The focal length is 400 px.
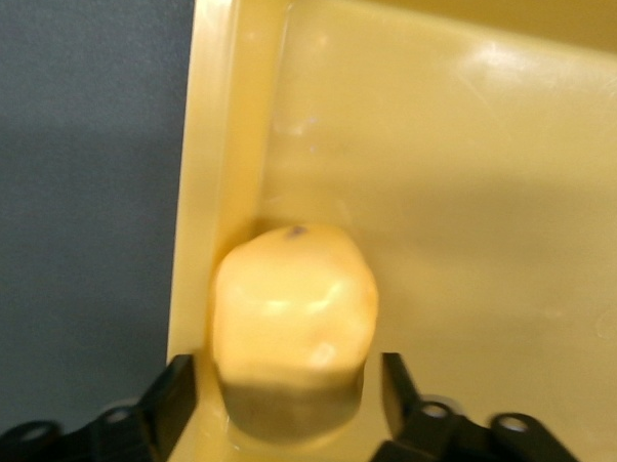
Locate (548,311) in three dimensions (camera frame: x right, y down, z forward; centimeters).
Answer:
(11.1, 3.7, 18.0)

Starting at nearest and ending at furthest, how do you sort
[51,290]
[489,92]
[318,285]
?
[318,285] < [489,92] < [51,290]

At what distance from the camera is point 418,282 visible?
0.17m

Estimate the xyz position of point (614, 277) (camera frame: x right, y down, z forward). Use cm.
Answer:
(13.7, 2.1, 17.4)

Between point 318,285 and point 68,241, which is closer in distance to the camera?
point 318,285

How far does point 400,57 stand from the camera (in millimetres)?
146

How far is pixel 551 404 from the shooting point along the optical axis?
194 millimetres

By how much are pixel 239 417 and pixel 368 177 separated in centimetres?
10.5

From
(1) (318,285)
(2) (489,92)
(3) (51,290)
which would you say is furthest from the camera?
(3) (51,290)

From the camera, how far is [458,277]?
0.17 meters

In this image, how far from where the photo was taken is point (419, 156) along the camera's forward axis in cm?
15.7

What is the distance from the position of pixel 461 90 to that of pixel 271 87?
73 mm

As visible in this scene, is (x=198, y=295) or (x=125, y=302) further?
(x=125, y=302)

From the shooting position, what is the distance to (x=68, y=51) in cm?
14.7

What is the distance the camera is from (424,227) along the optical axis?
167 mm

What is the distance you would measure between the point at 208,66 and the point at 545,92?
0.13 m

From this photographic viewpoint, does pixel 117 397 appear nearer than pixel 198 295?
No

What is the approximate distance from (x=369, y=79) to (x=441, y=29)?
31 millimetres

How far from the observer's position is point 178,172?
16.0 centimetres

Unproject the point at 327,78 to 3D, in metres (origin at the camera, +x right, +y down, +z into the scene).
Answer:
(0.007, -0.057, 0.148)

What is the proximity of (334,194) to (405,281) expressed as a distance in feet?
0.17

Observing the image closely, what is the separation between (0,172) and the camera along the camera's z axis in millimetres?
161

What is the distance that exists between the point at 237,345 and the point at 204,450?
0.08 metres
